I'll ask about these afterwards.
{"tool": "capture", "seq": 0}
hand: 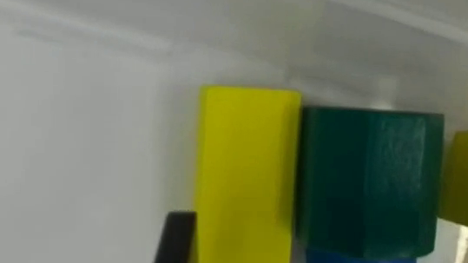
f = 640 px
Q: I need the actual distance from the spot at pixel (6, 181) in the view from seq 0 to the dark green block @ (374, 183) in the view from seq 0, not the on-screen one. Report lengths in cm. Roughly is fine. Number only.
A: 11
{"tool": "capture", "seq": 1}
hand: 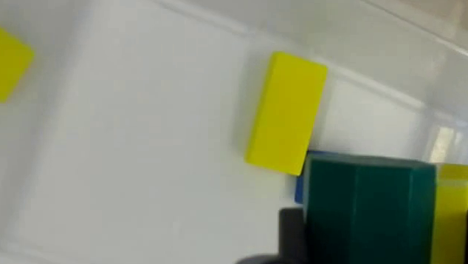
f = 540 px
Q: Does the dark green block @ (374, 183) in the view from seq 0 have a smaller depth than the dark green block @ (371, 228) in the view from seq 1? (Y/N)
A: N
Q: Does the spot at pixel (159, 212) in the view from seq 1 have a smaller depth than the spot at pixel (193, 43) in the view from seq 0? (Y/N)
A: N
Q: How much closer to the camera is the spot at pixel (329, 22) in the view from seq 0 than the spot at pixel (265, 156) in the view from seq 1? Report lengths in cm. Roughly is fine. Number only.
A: 7
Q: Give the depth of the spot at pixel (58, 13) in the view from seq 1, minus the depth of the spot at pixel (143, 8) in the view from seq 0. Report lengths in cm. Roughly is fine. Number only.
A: 8
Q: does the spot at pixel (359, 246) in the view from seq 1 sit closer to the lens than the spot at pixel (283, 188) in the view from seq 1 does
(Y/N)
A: Y
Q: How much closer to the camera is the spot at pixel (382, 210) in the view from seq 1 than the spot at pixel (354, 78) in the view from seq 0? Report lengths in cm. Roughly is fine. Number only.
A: 6
